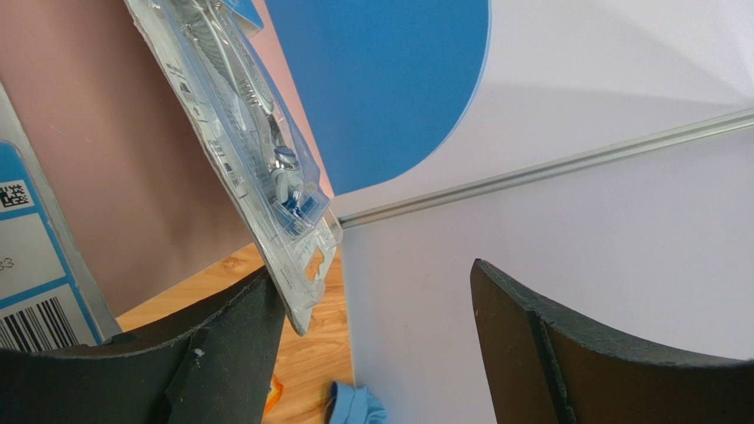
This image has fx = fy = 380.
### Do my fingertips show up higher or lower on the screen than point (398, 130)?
lower

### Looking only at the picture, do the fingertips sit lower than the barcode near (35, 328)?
no

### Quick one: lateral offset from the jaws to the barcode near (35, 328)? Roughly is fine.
left by 3 in

